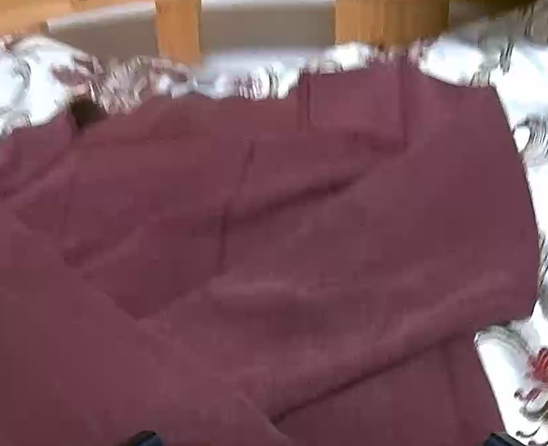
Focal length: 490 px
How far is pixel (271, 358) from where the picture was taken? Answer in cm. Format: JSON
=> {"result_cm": 21.3}
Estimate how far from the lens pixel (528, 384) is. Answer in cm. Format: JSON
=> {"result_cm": 18.9}
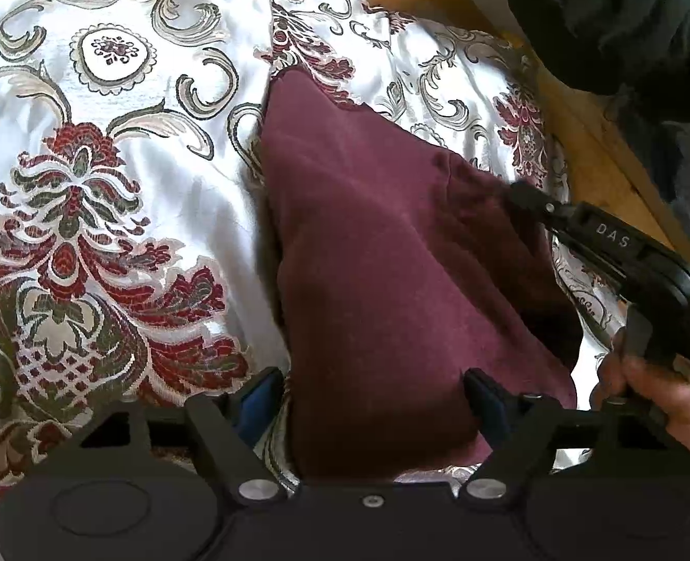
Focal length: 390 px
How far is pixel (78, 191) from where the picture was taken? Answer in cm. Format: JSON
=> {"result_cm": 14.7}
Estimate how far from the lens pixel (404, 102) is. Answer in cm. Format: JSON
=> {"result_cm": 37.3}
